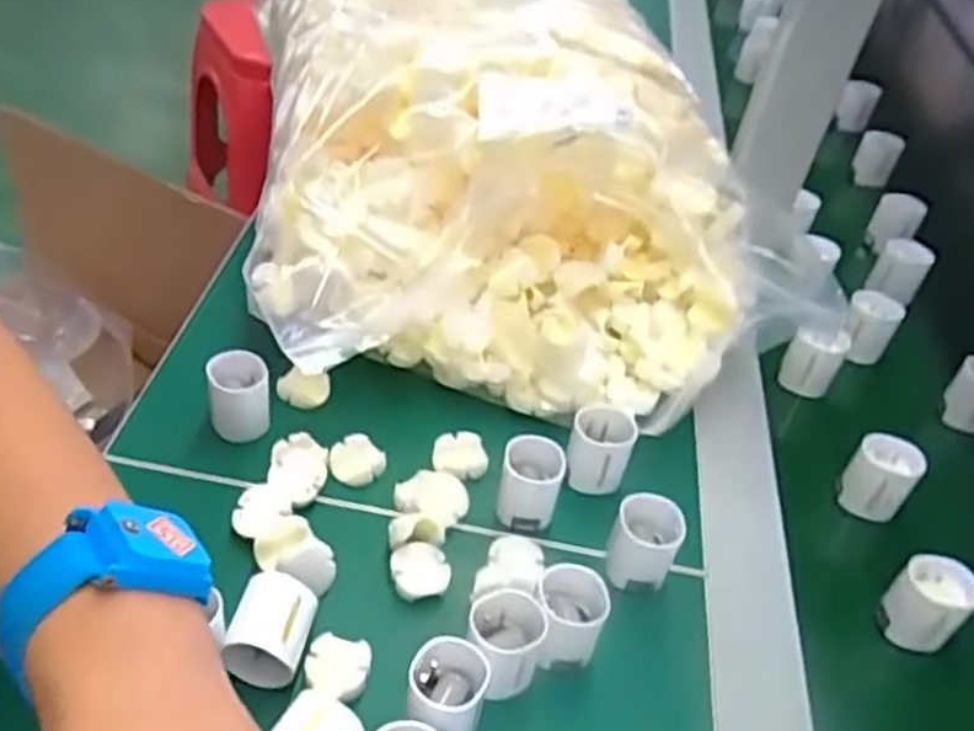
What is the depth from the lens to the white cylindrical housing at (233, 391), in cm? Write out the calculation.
Edges: (237, 349), (237, 444)
Real size across the view ≈ 4.7 cm
Size in the image = 444 - 349 = 95 px
Focal length ≈ 900 px
Depth = focal length × real size / size in the image = 900 × 4.7 / 95 = 44.5 cm
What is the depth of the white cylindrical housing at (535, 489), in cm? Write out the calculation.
Edges: (538, 435), (523, 531)
Real size across the view ≈ 4.6 cm
Size in the image = √((538 - 523)² + (531 - 435)²) = 97 px
Depth = focal length × real size / size in the image = 900 × 4.6 / 97 = 42.7 cm
